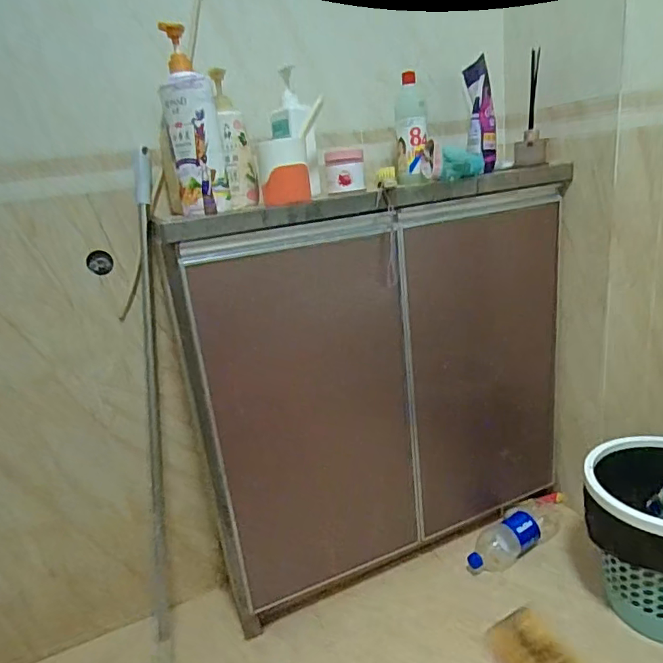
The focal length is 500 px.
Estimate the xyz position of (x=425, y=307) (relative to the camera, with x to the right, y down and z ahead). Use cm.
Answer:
(19.2, -4.9, 102.6)

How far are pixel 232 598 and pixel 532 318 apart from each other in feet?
2.85

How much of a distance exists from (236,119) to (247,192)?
0.12 metres

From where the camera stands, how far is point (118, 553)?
1036 millimetres

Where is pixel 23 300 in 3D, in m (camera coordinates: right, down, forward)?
(-0.519, -0.052, 0.848)

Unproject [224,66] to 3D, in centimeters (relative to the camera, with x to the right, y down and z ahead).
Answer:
(-18.3, -45.3, 86.0)

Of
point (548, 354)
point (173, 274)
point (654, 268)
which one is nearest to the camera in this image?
point (173, 274)

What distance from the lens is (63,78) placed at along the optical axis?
80.0 cm

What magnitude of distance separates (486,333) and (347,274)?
38.2 cm

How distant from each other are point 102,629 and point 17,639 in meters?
0.16

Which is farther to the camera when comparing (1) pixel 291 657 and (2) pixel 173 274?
(1) pixel 291 657

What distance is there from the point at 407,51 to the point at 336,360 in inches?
25.43

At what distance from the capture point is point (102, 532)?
102.4cm

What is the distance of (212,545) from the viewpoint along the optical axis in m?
1.05

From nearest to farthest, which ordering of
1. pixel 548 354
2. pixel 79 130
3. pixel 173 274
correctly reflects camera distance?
pixel 173 274 < pixel 79 130 < pixel 548 354

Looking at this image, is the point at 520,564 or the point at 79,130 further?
the point at 520,564

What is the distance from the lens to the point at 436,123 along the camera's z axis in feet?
3.41

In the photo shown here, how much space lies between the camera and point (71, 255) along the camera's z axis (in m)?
0.86

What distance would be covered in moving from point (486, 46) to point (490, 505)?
0.99 meters

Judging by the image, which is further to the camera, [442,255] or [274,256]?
[442,255]

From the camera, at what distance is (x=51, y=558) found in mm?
1012

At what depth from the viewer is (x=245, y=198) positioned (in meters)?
0.85

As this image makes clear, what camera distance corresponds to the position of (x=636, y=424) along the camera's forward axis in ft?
3.44
